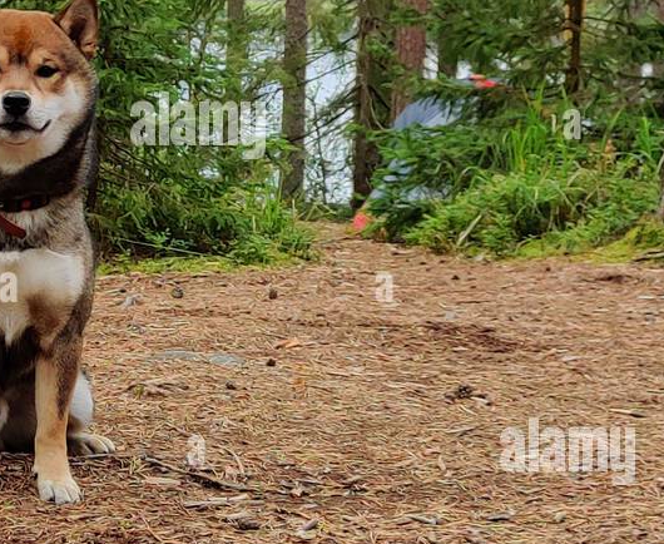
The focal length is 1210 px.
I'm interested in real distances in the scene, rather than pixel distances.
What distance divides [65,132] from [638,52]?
8.70 m

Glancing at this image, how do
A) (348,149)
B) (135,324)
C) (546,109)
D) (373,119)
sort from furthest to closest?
(348,149)
(373,119)
(546,109)
(135,324)

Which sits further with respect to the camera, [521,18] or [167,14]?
[521,18]

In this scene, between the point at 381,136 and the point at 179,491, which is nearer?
the point at 179,491

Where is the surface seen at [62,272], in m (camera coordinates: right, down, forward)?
(-1.02, 0.00, 4.51)

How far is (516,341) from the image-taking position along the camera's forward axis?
7.43 m

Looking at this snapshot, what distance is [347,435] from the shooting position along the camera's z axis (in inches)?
219

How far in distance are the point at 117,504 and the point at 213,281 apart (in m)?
4.63

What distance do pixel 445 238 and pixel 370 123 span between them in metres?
5.53

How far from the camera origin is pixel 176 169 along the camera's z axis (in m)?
9.71

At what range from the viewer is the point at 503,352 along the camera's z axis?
284 inches

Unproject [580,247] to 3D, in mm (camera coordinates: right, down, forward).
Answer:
(2047, -216, 10326)

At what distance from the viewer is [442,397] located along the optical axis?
245 inches

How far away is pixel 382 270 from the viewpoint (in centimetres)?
1013

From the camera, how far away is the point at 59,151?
178 inches

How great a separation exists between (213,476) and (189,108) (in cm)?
495

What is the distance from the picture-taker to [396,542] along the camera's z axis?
432 cm

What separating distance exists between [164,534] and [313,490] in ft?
2.48

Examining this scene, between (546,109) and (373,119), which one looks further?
(373,119)

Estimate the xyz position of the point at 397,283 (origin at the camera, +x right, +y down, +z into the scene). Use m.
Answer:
(0.50, 0.09, 9.50)

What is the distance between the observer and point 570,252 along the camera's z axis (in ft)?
33.9

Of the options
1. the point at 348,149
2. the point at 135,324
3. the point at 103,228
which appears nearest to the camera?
the point at 135,324

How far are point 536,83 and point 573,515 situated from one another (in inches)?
332
